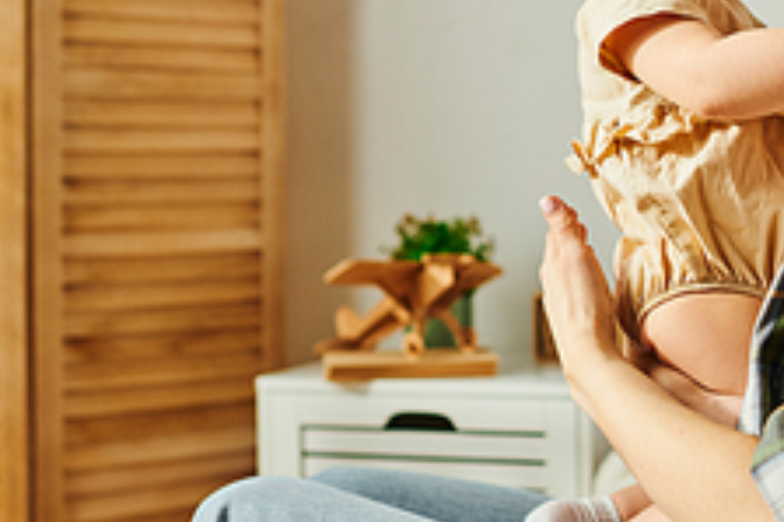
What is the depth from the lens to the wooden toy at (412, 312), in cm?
242.0
